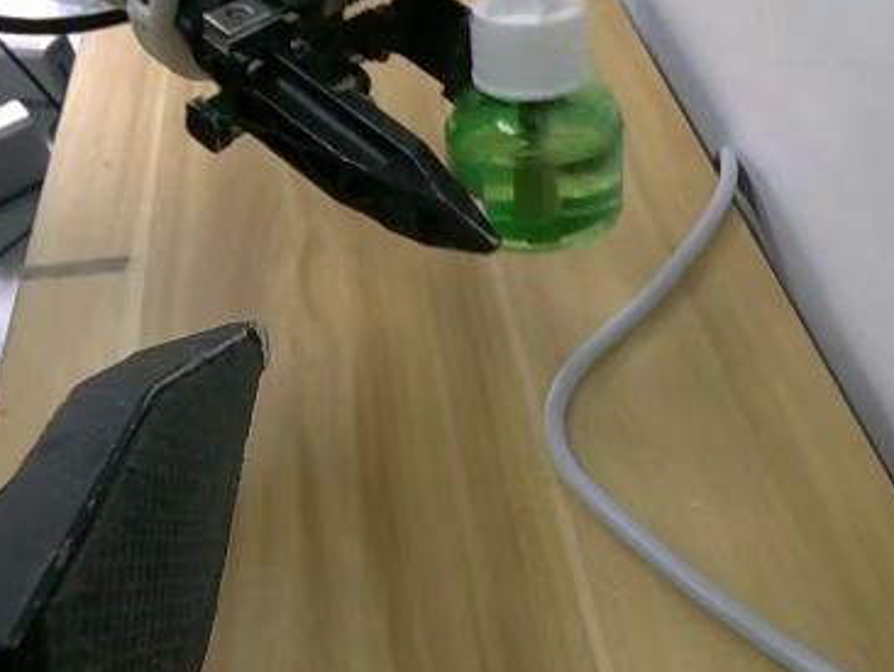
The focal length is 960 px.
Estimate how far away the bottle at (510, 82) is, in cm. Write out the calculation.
Actual size ≈ 3.4 cm
Edge pixels: (455, 100), (590, 57)
Apparent size = √((590 − 455)² + (100 − 57)²) = 142 px
Distance = focal length × actual size ÷ apparent size = 960 × 3.4 ÷ 142 = 23.0 cm
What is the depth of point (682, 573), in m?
0.270
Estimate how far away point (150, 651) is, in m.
0.072
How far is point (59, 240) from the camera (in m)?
0.399
